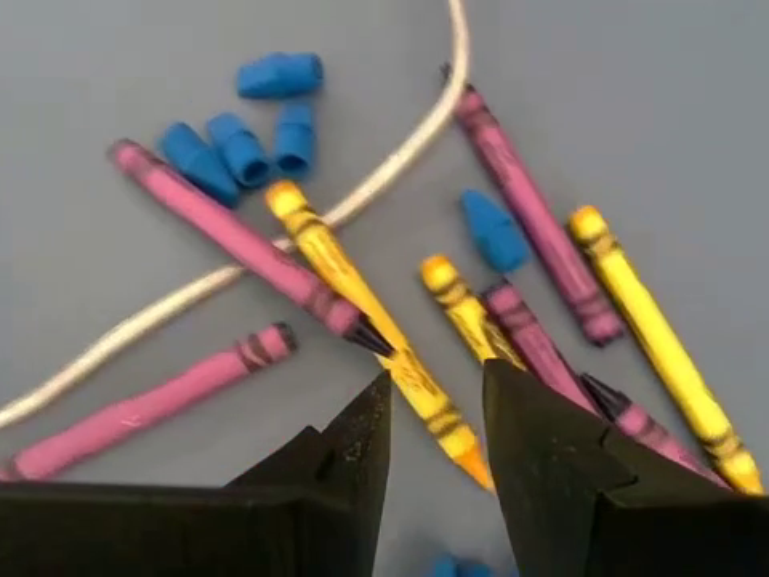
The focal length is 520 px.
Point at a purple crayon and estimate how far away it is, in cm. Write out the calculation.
Position in the image: (269, 263)
Edges: (113, 146), (392, 354)
Span in the image = √((392 − 113)² + (354 − 146)²) = 348 px
Physical span ≈ 9.0 cm
Depth = focal length × physical span / span in the image = 520 × 9.0 / 348 = 13.4 cm
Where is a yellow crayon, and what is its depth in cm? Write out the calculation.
Position in the image: (305, 226)
Edges: (274, 183), (493, 490)
Span in the image = √((493 − 274)² + (490 − 183)²) = 377 px
Physical span ≈ 9.3 cm
Depth = focal length × physical span / span in the image = 520 × 9.3 / 377 = 12.8 cm
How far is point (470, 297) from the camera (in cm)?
13.4
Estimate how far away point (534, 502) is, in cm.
7.6
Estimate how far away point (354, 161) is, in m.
0.15
